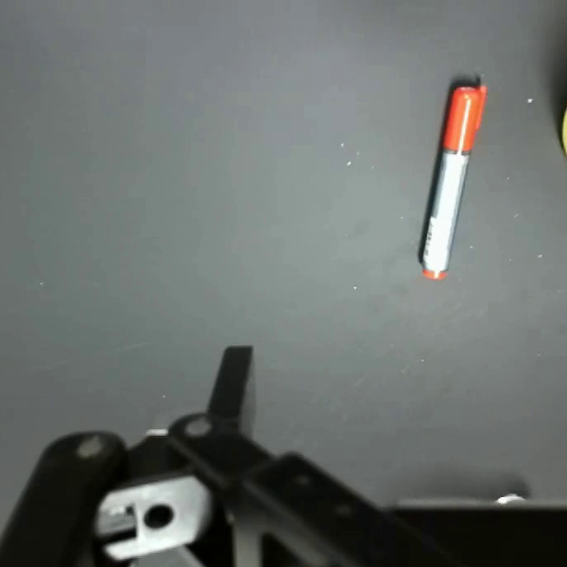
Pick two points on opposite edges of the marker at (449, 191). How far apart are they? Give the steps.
Actual size ≈ 13.3 cm
Endpoints: (433, 278), (470, 86)
Size in the image = √((470 − 433)² + (278 − 86)²) = 196 px
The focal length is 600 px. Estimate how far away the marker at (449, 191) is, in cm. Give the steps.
Distance from the camera = focal length × actual size ÷ size in the image = 600 × 13.3 ÷ 196 = 40.7 cm
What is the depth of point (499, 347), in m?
0.49
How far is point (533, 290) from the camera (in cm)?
46.2
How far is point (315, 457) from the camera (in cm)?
54.4
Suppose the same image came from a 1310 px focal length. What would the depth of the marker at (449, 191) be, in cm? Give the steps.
Distance from the camera = focal length × actual size ÷ size in the image = 1310 × 13.3 ÷ 196 = 88.9 cm
